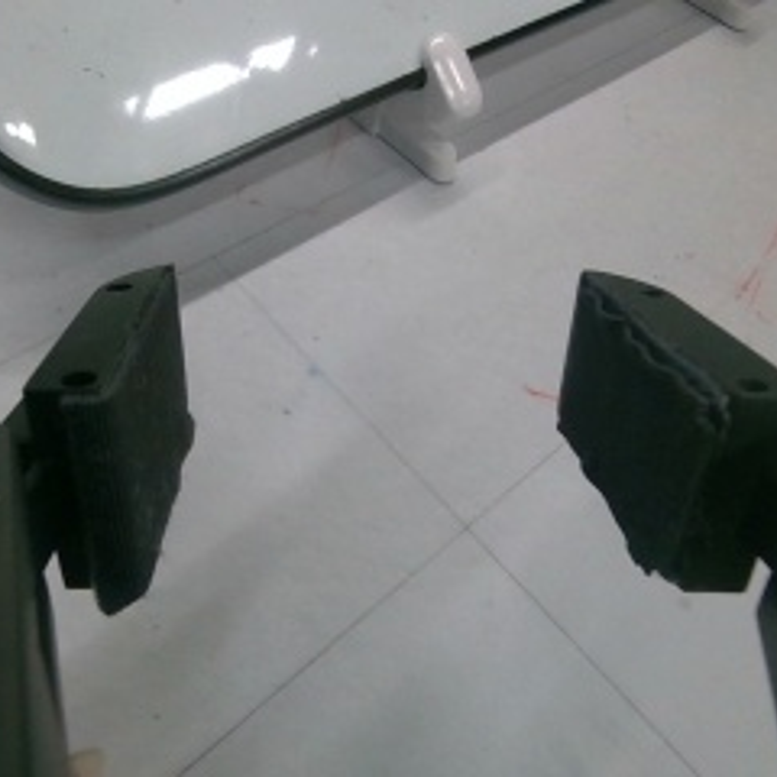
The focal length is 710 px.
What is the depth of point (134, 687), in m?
0.12
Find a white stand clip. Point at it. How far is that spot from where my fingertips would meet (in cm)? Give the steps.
Where the fingertips would meet: pixel (364, 358), depth ≈ 10.8 cm
White stand clip: pixel (412, 121), depth ≈ 19.8 cm
Ahead = object depth - fingertip depth = 19.8 - 10.8 = 9.0 cm
Right of the fingertips ≈ 1.8 cm
Down from the fingertips ≈ -7.1 cm
Straight-line distance = √(ahead² + right² + down²) = √(9.0² + 1.8² + (-7.1)²) = 11.6 cm
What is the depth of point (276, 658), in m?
0.13
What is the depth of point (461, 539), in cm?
14.9
